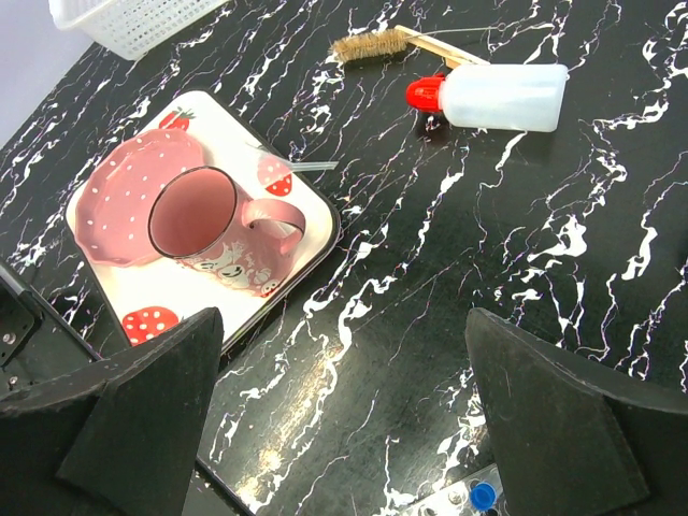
The translucent bottle located at column 517, row 97 is approximately 6 cm in width.
The direct distance between the red cap located at column 424, row 90 and the blue cap located at column 484, row 497 works out to 36 cm.
The overall length of the translucent bottle located at column 517, row 97 works out to 15 cm.
The blue cap located at column 484, row 497 lies at roughly 24 cm from the camera.
Comparing how far the red cap located at column 424, row 90 and the white perforated basket are from the camera, the nearer is the red cap.
